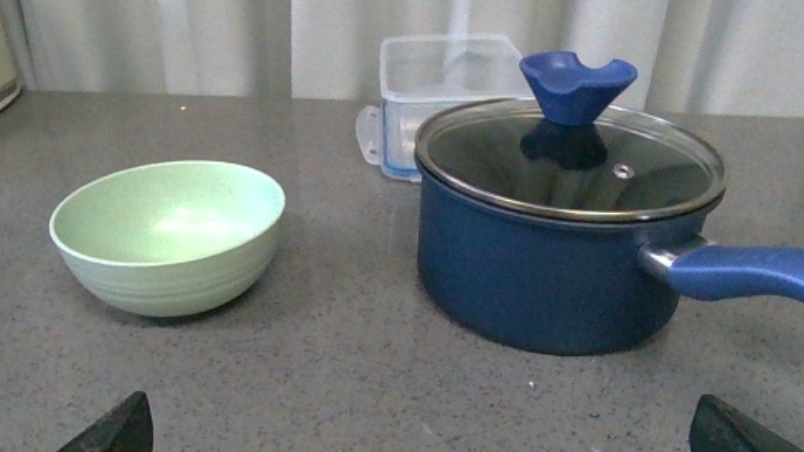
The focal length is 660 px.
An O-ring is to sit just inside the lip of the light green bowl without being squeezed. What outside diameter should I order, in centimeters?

12

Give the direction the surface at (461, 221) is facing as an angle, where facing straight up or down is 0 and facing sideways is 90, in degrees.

85

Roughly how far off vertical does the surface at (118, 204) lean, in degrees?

17

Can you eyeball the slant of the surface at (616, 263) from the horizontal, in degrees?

85

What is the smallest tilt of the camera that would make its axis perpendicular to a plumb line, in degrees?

27

